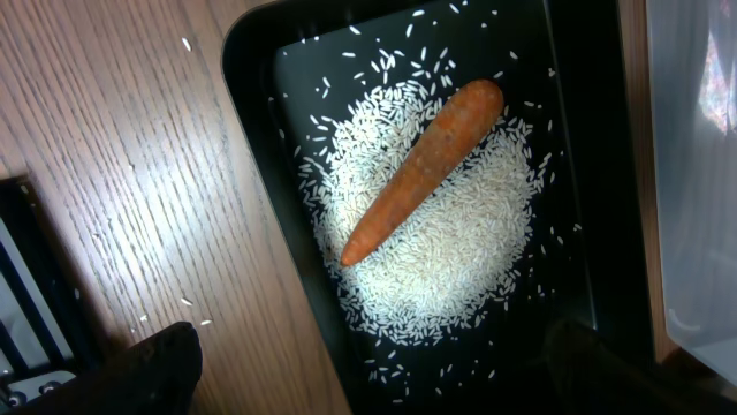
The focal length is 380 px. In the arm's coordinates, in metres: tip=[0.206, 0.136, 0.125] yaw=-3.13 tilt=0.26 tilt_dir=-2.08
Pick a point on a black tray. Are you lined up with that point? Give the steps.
Black tray: at (559, 40)
Where the gripper would land: (340, 213)
Offset right in the picture: about 0.124 m
Offset up in the picture: about 0.100 m
Picture right, in the arm's axes = (cos(yaw), sin(yaw)) = (cos(-3.13), sin(-3.13)) = (-1.000, -0.012)
Picture up, in the arm's axes = (-sin(yaw), cos(yaw)) = (0.012, -1.000)
Move = offset right * picture right + offset up * picture up = 0.124 * (-1.000, -0.012) + 0.100 * (0.012, -1.000) = (-0.123, -0.101) m
Goal = tip + move = (0.206, 0.136) + (-0.123, -0.101) = (0.083, 0.035) m
Distance to move = sqrt((-0.123)^2 + (-0.101)^2) = 0.159 m
Lined up (within 0.02 m)? 0.159 >= 0.02, so no
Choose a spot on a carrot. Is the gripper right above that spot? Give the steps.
Carrot: at (462, 125)
Where the gripper would land: (340, 213)
Offset right in the picture: about 0.062 m
Offset up in the picture: about 0.052 m
Picture right, in the arm's axes = (cos(yaw), sin(yaw)) = (cos(-3.13), sin(-3.13)) = (-1.000, -0.012)
Picture up, in the arm's axes = (-sin(yaw), cos(yaw)) = (0.012, -1.000)
Move = offset right * picture right + offset up * picture up = 0.062 * (-1.000, -0.012) + 0.052 * (0.012, -1.000) = (-0.061, -0.053) m
Goal = tip + move = (0.206, 0.136) + (-0.061, -0.053) = (0.145, 0.083) m
Distance to move = sqrt((-0.061)^2 + (-0.053)^2) = 0.081 m
Lined up (within 0.02 m)? 0.081 >= 0.02, so no
